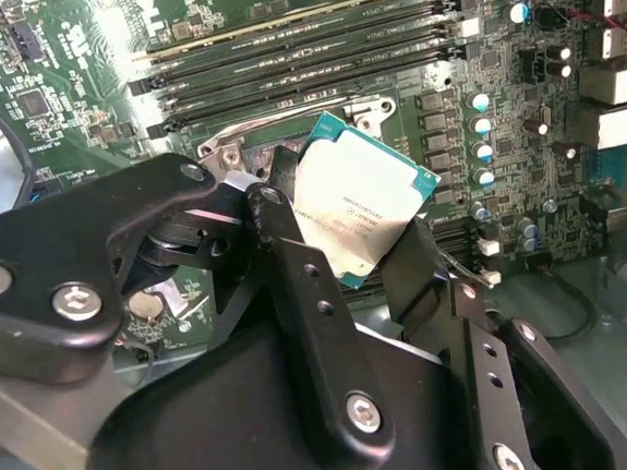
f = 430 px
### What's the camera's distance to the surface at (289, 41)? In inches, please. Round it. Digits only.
8

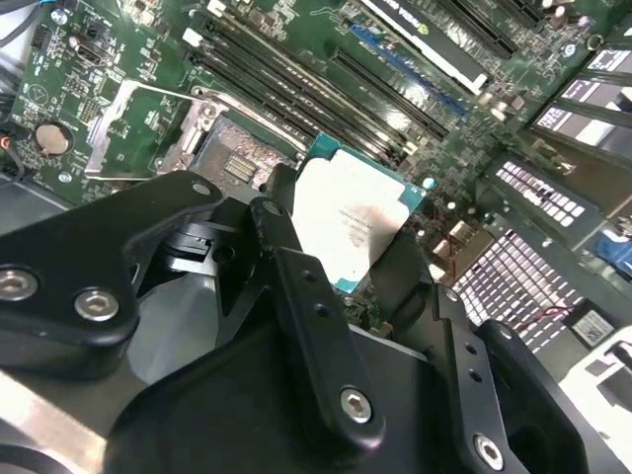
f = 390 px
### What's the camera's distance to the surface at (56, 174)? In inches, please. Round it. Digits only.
11

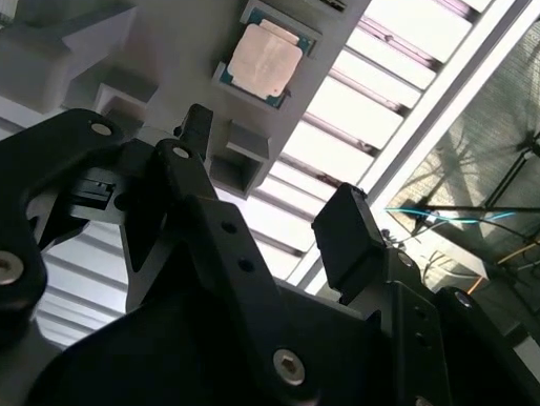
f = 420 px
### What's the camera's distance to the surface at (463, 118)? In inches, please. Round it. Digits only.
48

